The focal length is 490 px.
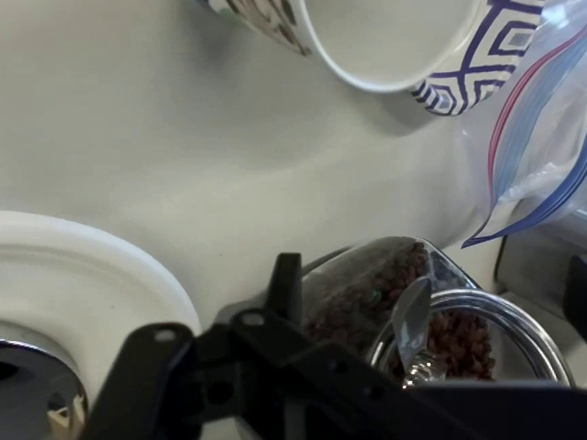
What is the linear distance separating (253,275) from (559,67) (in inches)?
10.26

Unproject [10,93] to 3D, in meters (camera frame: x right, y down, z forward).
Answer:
(-0.109, -0.049, 0.204)

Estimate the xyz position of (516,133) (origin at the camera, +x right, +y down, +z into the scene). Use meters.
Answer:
(0.162, -0.063, 0.345)

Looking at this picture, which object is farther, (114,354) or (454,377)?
(454,377)

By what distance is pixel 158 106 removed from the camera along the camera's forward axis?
9.46 inches

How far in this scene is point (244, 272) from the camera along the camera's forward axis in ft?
1.036

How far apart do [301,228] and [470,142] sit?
0.567ft

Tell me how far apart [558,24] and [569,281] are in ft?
1.029

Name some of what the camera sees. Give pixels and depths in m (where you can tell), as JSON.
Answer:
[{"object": "silver spoon", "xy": [412, 317], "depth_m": 0.244}, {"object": "glass jar", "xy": [369, 307]}]

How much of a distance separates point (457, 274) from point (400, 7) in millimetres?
162

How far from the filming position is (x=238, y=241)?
303 millimetres

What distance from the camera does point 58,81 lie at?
0.212 m

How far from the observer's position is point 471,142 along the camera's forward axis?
1.305ft

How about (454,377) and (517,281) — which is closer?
(454,377)

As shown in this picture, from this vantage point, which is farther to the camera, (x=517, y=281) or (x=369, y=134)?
(x=517, y=281)

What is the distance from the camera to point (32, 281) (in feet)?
0.767

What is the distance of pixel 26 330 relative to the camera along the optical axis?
0.795 feet

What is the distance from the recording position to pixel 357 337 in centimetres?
24.9
